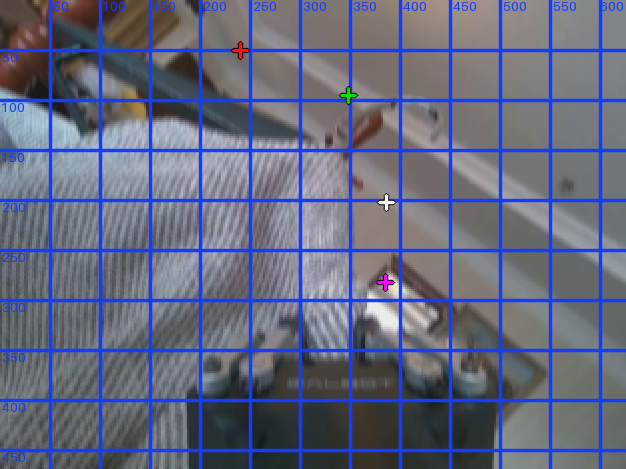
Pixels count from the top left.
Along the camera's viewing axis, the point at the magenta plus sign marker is 3.63 m out.
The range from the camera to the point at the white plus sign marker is 4.01 m.
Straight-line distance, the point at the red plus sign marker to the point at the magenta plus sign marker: 3.36 m.
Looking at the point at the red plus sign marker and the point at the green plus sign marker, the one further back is the point at the red plus sign marker.
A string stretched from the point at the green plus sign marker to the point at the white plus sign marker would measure 1.20 m.
